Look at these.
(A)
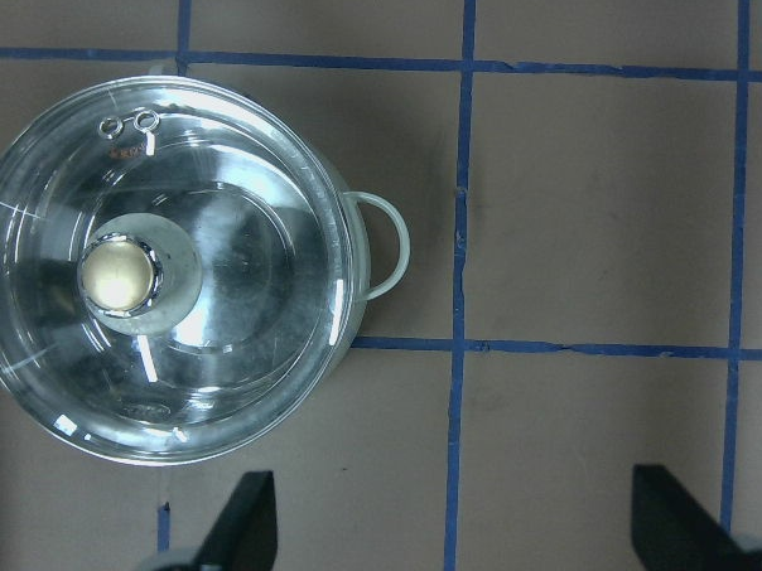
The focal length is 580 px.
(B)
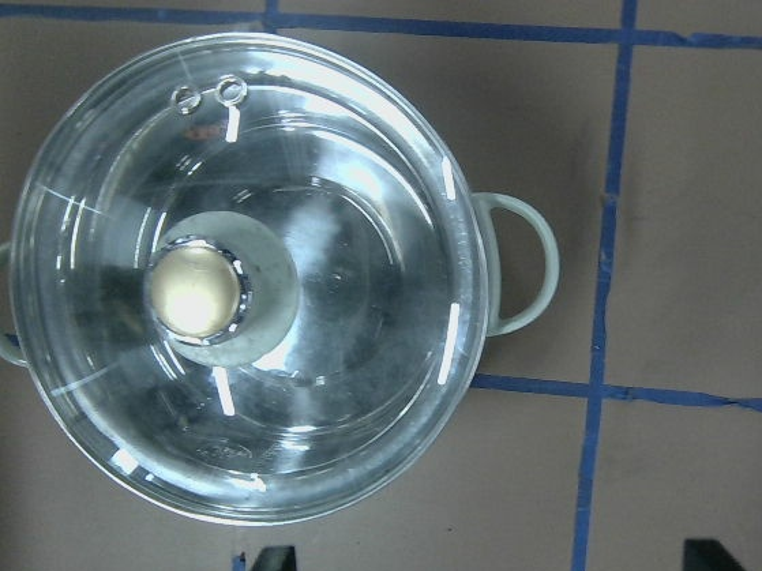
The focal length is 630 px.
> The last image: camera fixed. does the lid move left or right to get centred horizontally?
right
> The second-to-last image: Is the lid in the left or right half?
left
